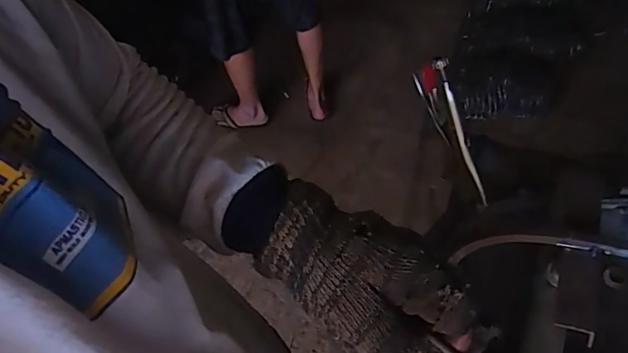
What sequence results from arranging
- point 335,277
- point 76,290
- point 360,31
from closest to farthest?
1. point 76,290
2. point 335,277
3. point 360,31

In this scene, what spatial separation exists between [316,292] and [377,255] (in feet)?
0.151

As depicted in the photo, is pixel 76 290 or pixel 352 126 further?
pixel 352 126

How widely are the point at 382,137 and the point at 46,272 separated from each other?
1684mm

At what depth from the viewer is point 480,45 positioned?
1922mm

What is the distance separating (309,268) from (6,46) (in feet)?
0.661

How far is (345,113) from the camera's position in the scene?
192.6 centimetres

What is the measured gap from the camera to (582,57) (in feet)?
6.679

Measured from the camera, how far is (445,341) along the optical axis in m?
0.297

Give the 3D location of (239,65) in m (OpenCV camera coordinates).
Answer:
(-0.240, -0.360, 1.511)

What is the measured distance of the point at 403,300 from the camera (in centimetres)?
29.6

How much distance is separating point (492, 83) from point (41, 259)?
1786 millimetres

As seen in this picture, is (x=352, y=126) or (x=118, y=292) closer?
(x=118, y=292)

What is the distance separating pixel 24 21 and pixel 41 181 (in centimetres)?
8.1

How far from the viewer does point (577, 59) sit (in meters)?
2.049

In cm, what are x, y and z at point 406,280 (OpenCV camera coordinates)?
(5.9, 6.6, 29.6)

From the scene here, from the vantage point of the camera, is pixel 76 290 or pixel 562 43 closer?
pixel 76 290

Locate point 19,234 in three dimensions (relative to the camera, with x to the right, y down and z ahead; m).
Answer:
(-0.116, 0.023, 0.185)

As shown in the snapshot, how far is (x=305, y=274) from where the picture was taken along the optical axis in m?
0.305

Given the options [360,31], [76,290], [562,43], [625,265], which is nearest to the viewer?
[76,290]

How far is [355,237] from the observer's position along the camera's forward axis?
12.08 inches

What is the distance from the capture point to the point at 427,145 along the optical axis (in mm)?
1795

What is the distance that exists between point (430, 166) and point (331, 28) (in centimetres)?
99.5
